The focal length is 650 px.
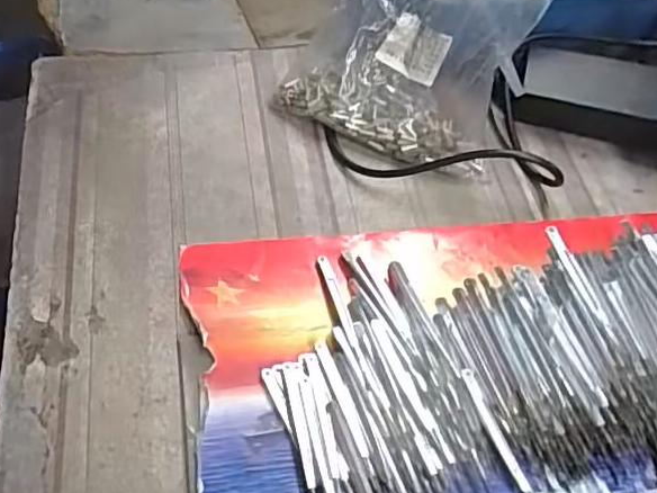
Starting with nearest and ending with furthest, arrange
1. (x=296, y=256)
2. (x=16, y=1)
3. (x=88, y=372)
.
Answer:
1. (x=88, y=372)
2. (x=296, y=256)
3. (x=16, y=1)

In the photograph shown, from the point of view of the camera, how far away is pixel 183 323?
40.1 centimetres

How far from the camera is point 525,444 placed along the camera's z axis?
1.269 feet

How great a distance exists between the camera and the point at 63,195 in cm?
43.1

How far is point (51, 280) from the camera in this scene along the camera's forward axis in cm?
39.9

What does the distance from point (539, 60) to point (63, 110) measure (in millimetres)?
372

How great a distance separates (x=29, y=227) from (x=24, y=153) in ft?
0.216

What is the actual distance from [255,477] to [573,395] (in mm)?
183

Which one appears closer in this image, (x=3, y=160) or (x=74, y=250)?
(x=74, y=250)

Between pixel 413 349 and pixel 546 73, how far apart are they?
251 mm

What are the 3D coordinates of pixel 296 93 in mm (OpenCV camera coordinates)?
(-26, -118, 489)

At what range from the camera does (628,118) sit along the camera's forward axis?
19.45 inches

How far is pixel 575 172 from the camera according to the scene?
1.662 ft

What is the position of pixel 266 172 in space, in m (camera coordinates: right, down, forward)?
(-0.047, -0.054, 0.466)

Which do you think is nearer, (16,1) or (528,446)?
(528,446)

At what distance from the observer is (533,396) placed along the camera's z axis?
15.34 inches

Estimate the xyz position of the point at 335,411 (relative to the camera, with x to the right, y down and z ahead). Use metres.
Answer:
(0.002, 0.093, 0.381)

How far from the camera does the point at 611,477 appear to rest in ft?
1.289

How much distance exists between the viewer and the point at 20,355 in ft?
1.226

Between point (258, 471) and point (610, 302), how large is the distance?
232 mm

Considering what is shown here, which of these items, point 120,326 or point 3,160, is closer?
point 120,326

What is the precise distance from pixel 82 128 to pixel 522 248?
32.8 cm

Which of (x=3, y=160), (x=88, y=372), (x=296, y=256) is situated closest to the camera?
(x=88, y=372)
